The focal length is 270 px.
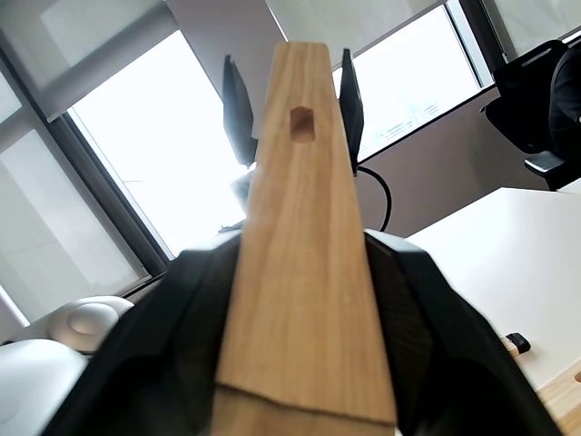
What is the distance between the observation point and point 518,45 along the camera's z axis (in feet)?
5.441

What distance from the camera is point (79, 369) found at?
230 millimetres

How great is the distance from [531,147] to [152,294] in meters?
1.692

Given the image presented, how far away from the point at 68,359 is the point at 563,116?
52.56 inches

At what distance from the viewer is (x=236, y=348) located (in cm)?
6.9

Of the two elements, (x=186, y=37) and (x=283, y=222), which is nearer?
(x=283, y=222)

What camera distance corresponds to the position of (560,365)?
0.302m

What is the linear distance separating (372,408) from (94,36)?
2.379 m

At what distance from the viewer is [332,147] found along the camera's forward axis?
0.107 m

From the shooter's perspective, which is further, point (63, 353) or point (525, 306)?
point (525, 306)

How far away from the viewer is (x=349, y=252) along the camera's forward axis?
0.082 metres

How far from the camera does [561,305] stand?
14.51 inches

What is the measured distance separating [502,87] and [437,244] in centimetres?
116.9

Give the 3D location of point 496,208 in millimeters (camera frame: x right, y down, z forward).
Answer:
(515, -57, 711)

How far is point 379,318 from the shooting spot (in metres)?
0.072

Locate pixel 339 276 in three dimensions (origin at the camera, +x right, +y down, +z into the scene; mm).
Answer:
(12, 13, 77)

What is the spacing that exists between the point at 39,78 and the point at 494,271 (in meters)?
2.544

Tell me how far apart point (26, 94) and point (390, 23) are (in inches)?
90.52

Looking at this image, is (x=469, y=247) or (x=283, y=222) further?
(x=469, y=247)

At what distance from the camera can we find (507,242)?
0.560 metres

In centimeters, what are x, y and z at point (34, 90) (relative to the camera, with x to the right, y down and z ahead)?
(-166.5, -89.3, 172.9)

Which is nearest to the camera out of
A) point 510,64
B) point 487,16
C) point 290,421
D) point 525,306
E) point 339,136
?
point 290,421

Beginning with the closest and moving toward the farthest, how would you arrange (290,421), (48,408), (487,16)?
(290,421), (48,408), (487,16)
